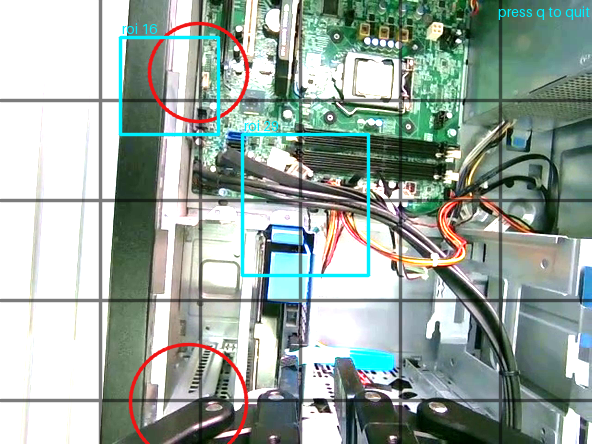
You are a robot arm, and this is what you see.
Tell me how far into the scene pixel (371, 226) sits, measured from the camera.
0.359 m.
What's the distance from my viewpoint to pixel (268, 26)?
The camera is 0.322 m from pixel (268, 26).
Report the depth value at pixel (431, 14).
0.343 m, roughly.
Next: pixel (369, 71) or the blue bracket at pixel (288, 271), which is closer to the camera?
The blue bracket at pixel (288, 271) sits closer.
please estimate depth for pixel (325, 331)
0.357 m, roughly.
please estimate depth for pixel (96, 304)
The camera is 0.337 m from pixel (96, 304).
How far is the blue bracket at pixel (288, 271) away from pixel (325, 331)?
About 0.184 m, straight-line.
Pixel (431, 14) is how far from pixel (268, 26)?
0.157 m or so.
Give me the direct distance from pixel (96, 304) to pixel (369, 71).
My estimate is 0.331 m.
